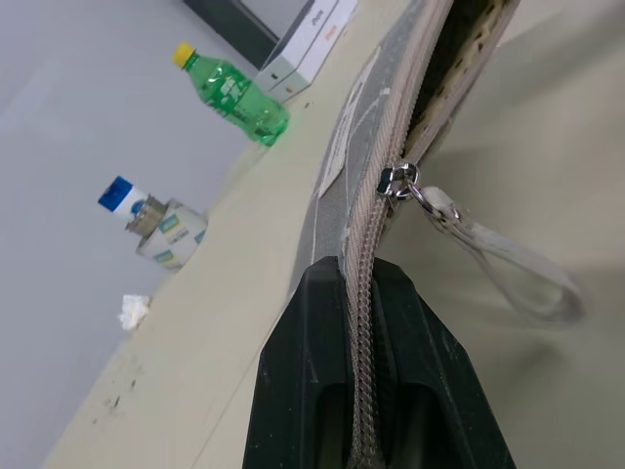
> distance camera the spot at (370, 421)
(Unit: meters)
Close to 0.064 meters.
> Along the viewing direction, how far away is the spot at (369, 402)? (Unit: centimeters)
It's roughly 6.5 centimeters from the lens.
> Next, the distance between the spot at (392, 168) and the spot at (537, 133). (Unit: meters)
That's roughly 0.111 meters.
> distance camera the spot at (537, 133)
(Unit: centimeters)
Depth: 15.6 centimeters.
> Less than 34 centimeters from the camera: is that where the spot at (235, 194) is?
no
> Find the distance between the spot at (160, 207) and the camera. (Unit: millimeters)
It's roughly 498 millimeters from the lens.
